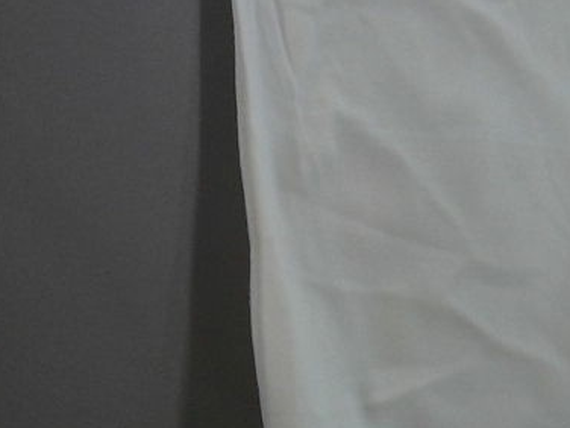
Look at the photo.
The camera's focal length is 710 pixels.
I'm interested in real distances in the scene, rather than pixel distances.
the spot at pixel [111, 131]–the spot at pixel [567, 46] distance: 5.8in.
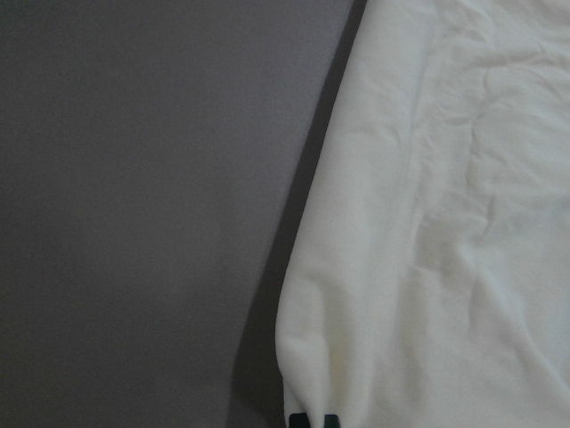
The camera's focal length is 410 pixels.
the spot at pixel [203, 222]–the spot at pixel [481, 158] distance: 5.7in.
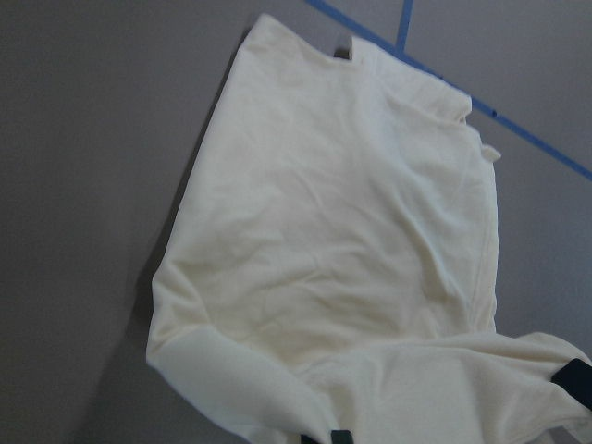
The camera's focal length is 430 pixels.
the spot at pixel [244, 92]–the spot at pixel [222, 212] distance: 3.5in.
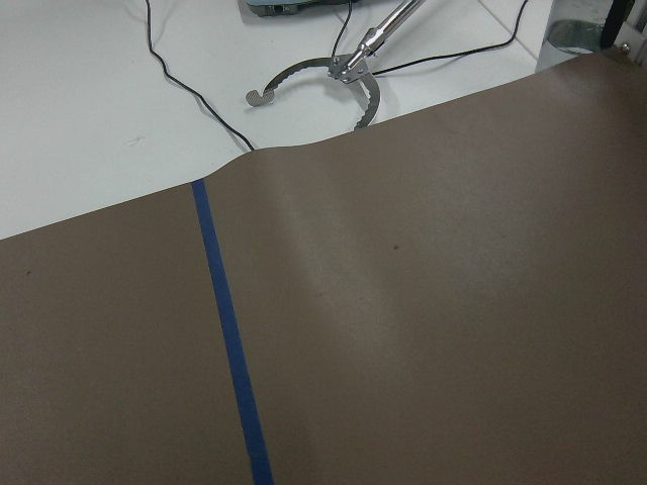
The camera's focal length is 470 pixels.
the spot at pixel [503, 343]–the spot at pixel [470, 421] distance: 2.0in.
